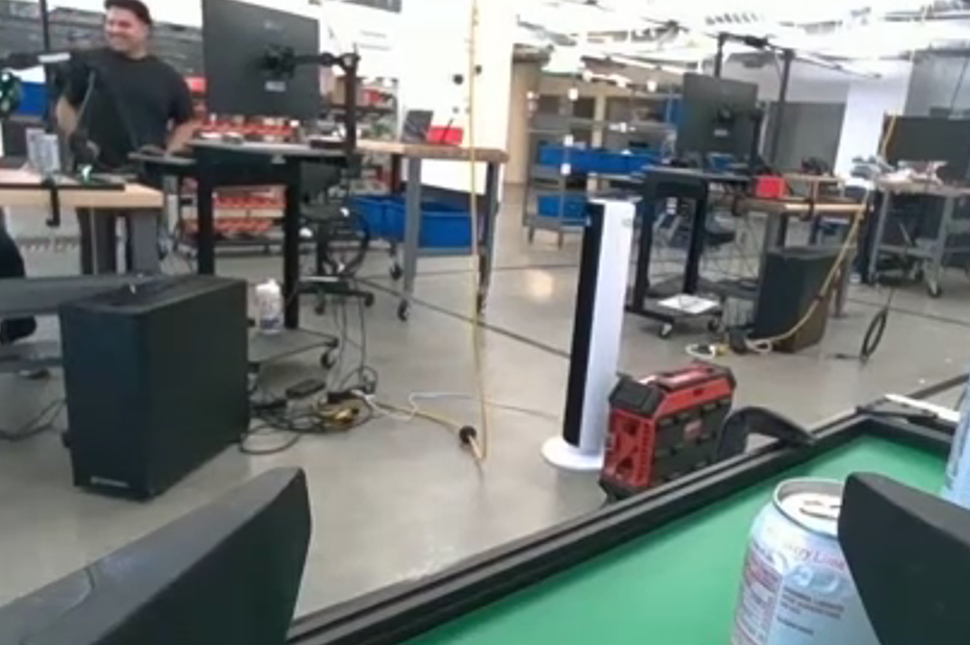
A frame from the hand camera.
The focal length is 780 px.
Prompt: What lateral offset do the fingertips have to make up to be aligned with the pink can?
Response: 9.8 cm to the right

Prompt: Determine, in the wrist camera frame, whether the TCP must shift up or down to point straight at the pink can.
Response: down

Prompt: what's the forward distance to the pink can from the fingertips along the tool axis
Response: 13.5 cm

